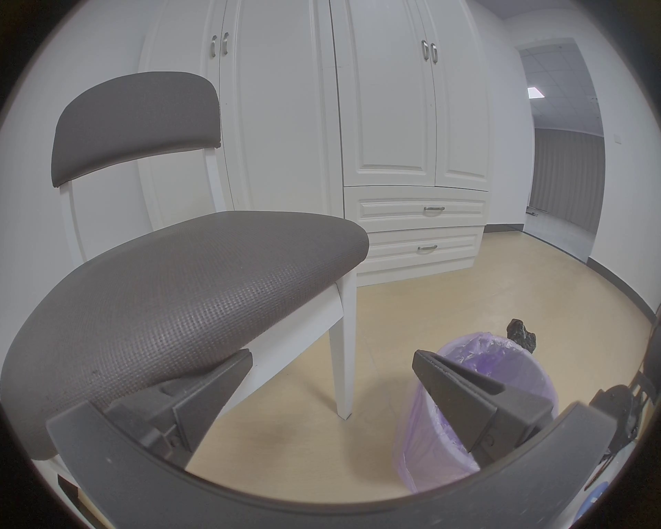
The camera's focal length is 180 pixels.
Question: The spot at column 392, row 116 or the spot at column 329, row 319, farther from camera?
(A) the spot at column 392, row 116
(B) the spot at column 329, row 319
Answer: (A) the spot at column 392, row 116

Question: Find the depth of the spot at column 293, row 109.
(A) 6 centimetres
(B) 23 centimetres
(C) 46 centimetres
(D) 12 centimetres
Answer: (C) 46 centimetres

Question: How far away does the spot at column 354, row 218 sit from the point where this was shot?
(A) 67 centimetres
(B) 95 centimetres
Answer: (A) 67 centimetres

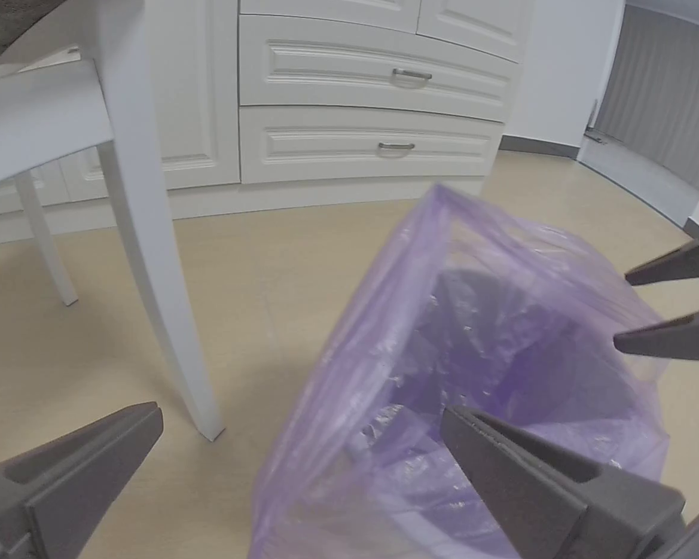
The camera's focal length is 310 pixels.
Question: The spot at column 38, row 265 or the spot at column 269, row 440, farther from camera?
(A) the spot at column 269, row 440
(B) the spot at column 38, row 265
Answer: (B) the spot at column 38, row 265

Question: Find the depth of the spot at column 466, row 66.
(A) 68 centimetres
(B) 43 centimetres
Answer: (A) 68 centimetres

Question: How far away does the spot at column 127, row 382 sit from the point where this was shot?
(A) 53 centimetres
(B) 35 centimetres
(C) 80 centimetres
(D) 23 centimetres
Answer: (B) 35 centimetres

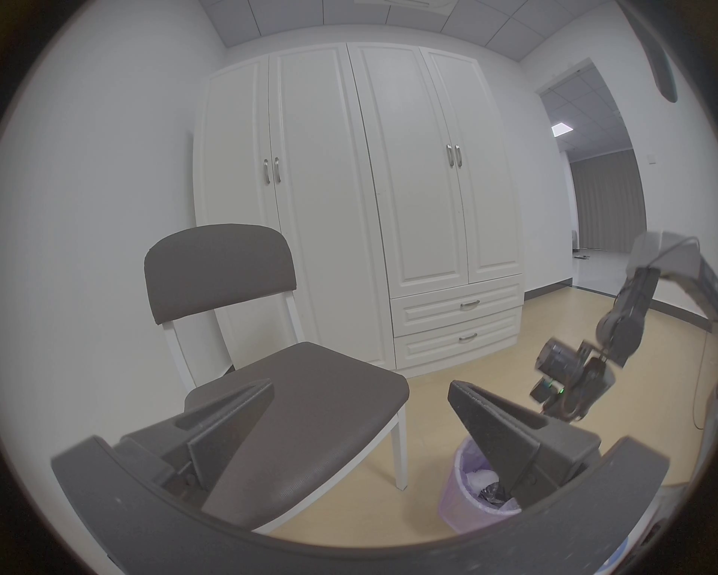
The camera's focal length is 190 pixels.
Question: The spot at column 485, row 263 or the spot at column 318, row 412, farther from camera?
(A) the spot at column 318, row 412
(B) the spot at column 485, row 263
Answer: (B) the spot at column 485, row 263

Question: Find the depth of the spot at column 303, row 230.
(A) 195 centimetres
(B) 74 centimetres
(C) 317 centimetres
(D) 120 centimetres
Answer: (B) 74 centimetres

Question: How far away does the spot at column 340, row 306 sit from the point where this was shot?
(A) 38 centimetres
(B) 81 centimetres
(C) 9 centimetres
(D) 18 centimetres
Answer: (B) 81 centimetres

